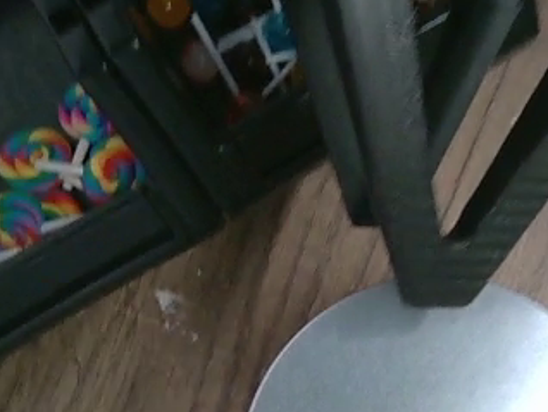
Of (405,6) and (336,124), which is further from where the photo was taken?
(336,124)

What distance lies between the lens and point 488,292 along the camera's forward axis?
0.457 ft

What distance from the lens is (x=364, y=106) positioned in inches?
4.11

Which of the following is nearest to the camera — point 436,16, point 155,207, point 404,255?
point 404,255

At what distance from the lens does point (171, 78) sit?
195 mm

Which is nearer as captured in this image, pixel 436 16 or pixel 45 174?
pixel 436 16

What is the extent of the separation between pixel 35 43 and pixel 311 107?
0.401ft

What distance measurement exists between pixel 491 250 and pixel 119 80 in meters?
0.112

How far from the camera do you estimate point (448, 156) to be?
0.811ft

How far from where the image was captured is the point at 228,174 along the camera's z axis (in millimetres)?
210

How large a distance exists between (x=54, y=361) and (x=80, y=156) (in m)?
0.076

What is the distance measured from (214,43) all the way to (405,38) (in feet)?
0.538

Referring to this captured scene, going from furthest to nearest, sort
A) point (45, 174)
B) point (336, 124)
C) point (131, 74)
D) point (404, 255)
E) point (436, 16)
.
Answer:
point (45, 174) → point (436, 16) → point (131, 74) → point (336, 124) → point (404, 255)

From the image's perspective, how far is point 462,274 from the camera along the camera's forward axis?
12.4 cm

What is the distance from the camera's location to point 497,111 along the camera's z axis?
247 millimetres

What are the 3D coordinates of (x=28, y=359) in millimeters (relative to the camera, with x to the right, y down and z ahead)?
(-91, 58, 259)

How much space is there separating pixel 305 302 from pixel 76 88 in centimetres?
11.5

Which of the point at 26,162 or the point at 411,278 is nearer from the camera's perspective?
the point at 411,278

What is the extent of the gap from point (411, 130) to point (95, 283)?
146 millimetres

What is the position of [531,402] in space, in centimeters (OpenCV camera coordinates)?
(5.3, 4.0, 13.0)

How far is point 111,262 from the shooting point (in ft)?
0.732

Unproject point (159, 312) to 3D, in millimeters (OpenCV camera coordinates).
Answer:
(-42, 40, 255)

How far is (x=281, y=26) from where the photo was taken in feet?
0.826
